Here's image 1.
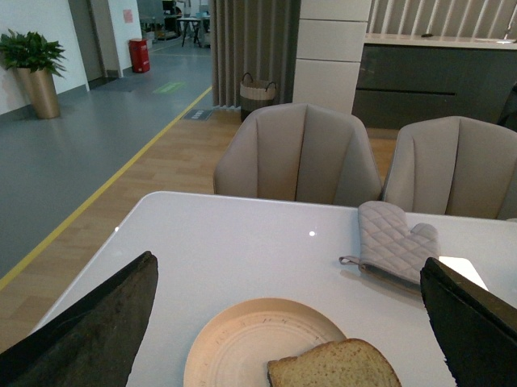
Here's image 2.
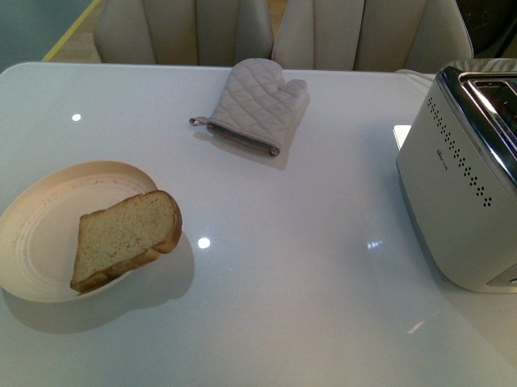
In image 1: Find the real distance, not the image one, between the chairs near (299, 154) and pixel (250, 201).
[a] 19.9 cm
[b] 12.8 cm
a

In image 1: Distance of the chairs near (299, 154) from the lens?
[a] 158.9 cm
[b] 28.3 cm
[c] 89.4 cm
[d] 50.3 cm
c

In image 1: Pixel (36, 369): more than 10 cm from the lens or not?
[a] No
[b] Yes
a

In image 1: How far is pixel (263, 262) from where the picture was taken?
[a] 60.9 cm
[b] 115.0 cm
a

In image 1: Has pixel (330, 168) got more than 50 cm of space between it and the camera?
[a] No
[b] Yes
b

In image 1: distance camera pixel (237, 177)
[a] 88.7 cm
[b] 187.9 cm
a

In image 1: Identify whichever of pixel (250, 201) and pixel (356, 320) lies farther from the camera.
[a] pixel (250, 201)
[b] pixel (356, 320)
a

